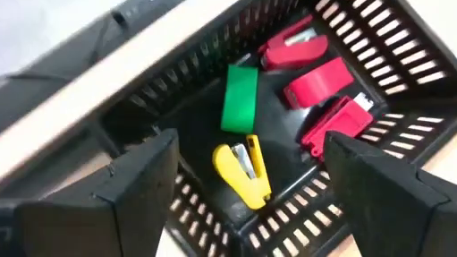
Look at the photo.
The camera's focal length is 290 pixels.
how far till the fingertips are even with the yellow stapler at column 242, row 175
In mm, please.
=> 37 millimeters
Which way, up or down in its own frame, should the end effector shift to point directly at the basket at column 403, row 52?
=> up
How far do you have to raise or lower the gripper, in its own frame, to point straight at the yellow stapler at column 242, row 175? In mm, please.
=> 37 millimeters down
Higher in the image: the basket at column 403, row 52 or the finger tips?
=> the basket at column 403, row 52
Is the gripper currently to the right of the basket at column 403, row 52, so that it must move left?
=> no
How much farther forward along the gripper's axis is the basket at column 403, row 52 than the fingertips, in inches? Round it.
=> 2 inches
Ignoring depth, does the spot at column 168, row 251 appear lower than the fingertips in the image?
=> yes
